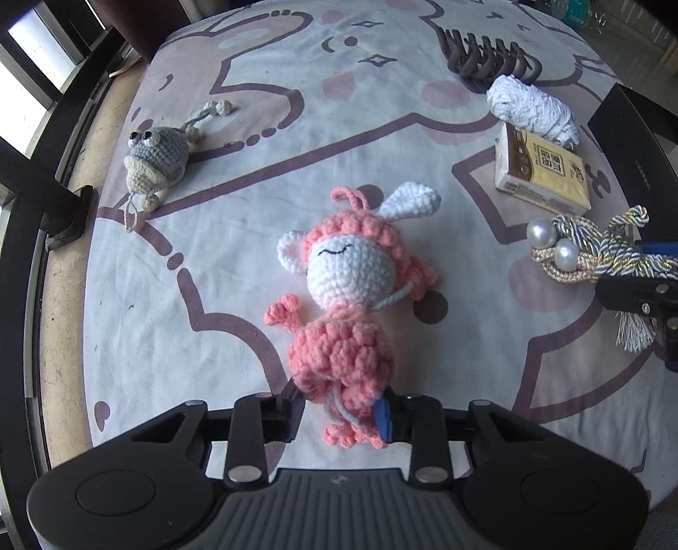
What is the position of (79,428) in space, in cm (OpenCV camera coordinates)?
(-28.5, 13.2, 24.3)

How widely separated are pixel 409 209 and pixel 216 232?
13.6 cm

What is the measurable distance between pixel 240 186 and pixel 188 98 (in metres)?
0.16

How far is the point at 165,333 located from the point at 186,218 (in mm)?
88

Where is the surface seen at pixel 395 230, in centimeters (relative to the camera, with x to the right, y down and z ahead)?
(2.8, -3.8, 14.9)

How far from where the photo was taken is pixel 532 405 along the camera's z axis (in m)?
0.17

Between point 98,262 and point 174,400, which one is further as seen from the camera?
point 98,262

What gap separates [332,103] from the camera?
0.739 ft

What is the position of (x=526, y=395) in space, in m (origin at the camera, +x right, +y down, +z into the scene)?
(0.117, 0.054, 0.167)

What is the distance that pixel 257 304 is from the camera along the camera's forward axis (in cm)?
19.5

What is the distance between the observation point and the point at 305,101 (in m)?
0.23

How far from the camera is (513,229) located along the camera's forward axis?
0.620 feet

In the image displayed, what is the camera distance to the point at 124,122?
27.4 cm

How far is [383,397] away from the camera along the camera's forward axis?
0.394 ft

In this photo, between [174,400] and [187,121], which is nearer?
[174,400]

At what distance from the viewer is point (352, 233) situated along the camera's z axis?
14.7 centimetres

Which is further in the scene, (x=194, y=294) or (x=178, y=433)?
(x=194, y=294)

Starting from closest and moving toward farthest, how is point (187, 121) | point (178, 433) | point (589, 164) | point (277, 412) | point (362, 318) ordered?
point (178, 433)
point (277, 412)
point (362, 318)
point (589, 164)
point (187, 121)

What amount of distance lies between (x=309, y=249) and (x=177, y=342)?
0.11 metres

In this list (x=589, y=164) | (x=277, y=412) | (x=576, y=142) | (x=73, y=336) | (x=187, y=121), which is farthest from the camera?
(x=73, y=336)

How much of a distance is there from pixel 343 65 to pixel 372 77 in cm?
3.7

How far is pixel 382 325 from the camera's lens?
184 millimetres

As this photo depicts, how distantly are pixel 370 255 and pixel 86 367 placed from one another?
255mm
